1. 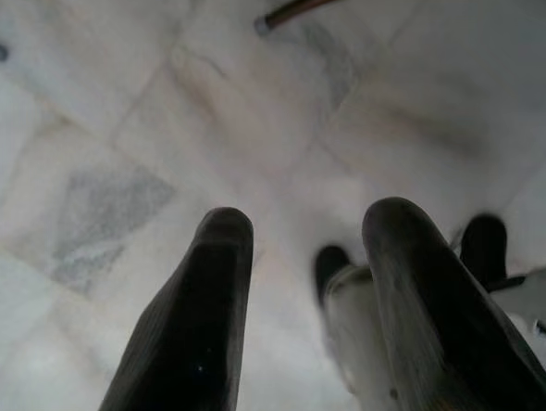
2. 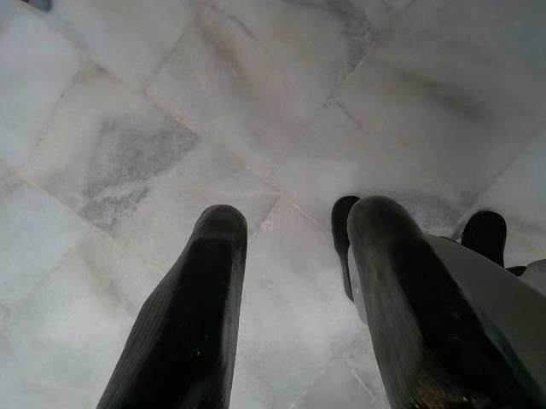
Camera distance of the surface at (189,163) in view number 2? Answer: Approximately 63.6 cm
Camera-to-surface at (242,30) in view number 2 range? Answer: Approximately 62.1 cm
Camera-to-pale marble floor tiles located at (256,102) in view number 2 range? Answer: Approximately 62.6 cm
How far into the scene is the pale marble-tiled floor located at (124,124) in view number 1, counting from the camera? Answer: Approximately 64.0 cm
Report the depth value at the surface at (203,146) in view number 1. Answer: Approximately 63.6 cm
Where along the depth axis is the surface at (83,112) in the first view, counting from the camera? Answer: Approximately 64.2 cm
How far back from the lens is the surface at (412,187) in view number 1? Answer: Approximately 62.4 cm
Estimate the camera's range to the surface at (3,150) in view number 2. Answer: Approximately 64.6 cm
